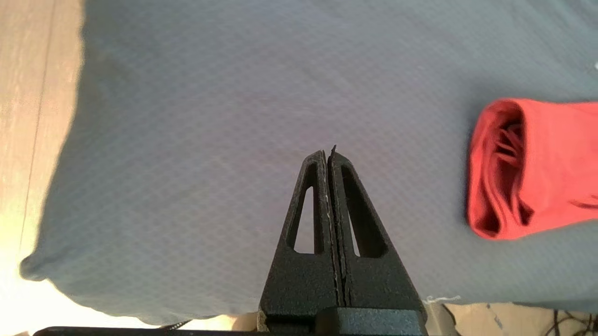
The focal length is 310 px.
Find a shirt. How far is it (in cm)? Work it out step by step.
Position in the image: (527, 168)
Edges: (532, 100), (532, 233)
Apparent size = 233 - 100 = 133 px
Physical size: about 11.5 cm
Depth = focal length * physical size / apparent size = 310 * 11.5 / 133 = 26.8 cm
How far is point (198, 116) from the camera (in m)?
0.215
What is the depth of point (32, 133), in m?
0.637
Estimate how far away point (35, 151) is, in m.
0.636
